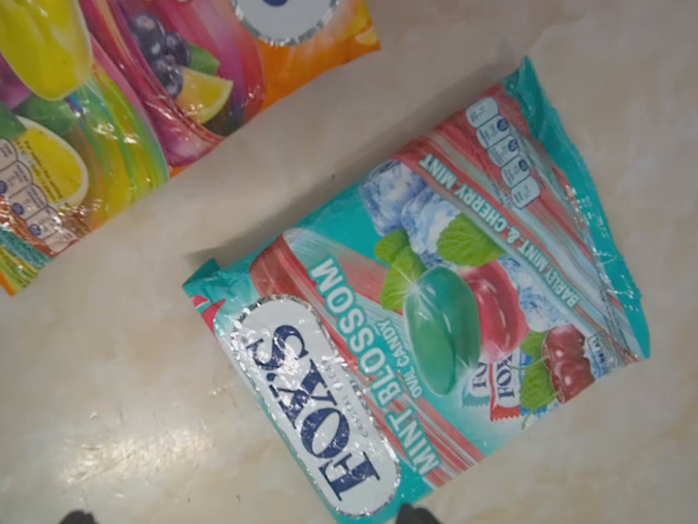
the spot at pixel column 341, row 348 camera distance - 18 centimetres.
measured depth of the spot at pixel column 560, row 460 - 25 centimetres.
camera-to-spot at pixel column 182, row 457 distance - 18 centimetres.
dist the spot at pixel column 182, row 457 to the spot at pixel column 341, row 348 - 8 centimetres.
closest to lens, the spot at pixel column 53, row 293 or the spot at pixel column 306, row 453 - The spot at pixel column 53, row 293.
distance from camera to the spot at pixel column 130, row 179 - 14 centimetres.
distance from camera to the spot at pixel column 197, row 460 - 18 centimetres.
